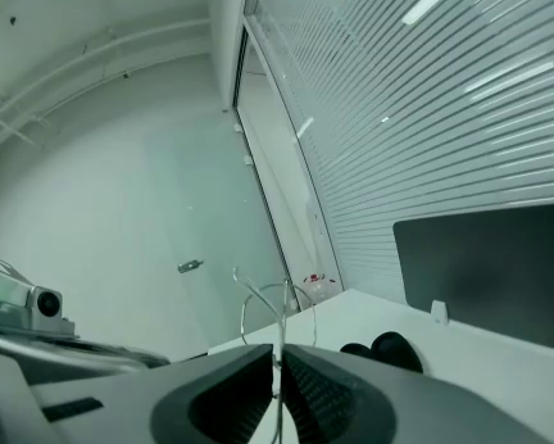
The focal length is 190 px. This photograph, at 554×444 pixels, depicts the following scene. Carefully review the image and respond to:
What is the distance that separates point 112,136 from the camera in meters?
1.535

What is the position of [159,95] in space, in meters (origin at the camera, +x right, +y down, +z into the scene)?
(-1.198, -1.355, 1.702)

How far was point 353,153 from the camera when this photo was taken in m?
0.548

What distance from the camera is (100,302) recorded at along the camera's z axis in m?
1.287

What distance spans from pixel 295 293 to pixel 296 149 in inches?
50.05

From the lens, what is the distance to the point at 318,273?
1885 millimetres

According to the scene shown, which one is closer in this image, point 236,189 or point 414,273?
point 414,273

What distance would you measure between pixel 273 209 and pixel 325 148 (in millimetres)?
1230

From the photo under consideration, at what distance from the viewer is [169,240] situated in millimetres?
1488

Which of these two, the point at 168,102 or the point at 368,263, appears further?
the point at 168,102

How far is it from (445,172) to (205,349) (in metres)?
1.883

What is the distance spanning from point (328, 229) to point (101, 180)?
6.593ft

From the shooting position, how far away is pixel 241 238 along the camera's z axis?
160.2 centimetres

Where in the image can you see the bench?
(534,372)

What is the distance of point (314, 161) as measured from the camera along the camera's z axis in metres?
0.759

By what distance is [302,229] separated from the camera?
199.2cm

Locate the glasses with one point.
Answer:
(280,331)

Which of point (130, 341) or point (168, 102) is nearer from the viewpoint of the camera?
point (130, 341)

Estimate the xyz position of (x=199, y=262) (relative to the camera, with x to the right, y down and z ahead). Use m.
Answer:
(-0.644, 0.323, 1.503)
